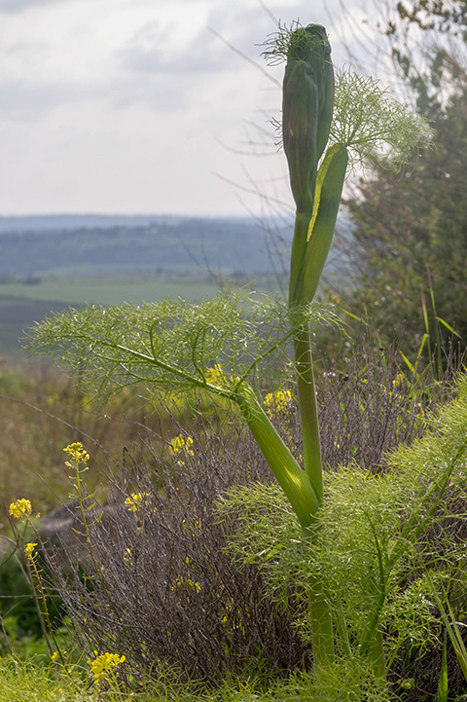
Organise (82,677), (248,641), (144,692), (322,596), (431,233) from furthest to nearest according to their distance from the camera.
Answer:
(431,233)
(82,677)
(248,641)
(144,692)
(322,596)

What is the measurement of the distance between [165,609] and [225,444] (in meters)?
0.90

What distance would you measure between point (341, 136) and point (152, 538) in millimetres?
1270

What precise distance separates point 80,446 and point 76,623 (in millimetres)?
517

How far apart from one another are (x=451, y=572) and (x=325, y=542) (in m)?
0.57

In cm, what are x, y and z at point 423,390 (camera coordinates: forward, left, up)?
(277, -61, -13)

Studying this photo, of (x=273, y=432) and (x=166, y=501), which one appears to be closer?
(x=273, y=432)

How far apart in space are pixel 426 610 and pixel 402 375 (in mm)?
1385

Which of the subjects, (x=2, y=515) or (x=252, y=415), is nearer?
(x=252, y=415)

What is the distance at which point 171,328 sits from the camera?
1.58 m

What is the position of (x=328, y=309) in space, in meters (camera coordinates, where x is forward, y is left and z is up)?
(1.61, -0.17, 0.08)

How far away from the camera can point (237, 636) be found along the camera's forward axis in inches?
86.8

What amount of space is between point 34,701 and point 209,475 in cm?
117

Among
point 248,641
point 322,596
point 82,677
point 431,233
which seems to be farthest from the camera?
point 431,233

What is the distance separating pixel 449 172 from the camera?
6.57 m

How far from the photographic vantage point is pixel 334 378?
325cm

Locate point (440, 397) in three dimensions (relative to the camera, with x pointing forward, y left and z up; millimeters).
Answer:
(2817, -677, -152)

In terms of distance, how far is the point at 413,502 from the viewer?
150 cm

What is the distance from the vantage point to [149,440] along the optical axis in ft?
10.3

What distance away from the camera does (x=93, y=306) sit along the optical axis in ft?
5.23

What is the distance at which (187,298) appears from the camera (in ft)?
5.71

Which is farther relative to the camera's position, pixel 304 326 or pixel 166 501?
pixel 166 501

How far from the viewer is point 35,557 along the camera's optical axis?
3538mm
